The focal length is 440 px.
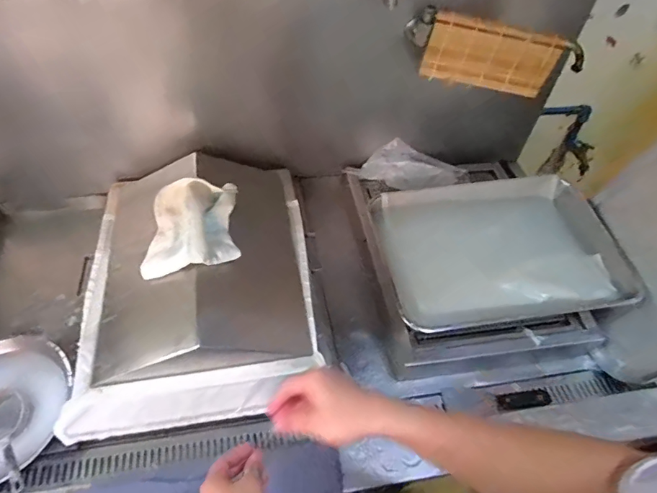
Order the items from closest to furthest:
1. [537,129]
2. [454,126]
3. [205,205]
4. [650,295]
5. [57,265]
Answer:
[205,205] → [650,295] → [57,265] → [454,126] → [537,129]

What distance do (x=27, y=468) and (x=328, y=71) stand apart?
98.2cm

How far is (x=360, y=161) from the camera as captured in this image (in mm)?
1168

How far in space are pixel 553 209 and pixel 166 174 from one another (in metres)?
0.89

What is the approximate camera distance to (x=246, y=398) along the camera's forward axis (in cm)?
75.1

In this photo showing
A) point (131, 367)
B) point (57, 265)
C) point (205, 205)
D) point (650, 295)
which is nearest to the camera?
point (131, 367)

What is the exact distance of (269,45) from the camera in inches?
40.35

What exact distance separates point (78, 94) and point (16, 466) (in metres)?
0.83

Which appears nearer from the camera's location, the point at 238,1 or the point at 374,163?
the point at 238,1

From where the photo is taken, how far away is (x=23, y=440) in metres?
0.74

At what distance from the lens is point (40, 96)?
1.04 m

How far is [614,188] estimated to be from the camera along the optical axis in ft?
3.12

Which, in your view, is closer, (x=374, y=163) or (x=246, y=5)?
(x=246, y=5)

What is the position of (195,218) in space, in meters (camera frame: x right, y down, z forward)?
(-0.240, -0.051, 0.786)

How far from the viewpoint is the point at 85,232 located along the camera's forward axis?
1163 mm

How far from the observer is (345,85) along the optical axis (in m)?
1.05

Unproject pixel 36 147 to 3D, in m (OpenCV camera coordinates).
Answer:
(-0.723, -0.245, 1.067)

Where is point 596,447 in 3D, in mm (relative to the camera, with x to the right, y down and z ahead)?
(269, 202, 452)

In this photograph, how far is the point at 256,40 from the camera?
3.352ft

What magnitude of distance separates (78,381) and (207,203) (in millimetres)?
369

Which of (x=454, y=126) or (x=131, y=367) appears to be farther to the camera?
(x=454, y=126)

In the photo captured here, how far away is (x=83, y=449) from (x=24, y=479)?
0.09 meters

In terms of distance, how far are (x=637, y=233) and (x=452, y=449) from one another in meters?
0.71
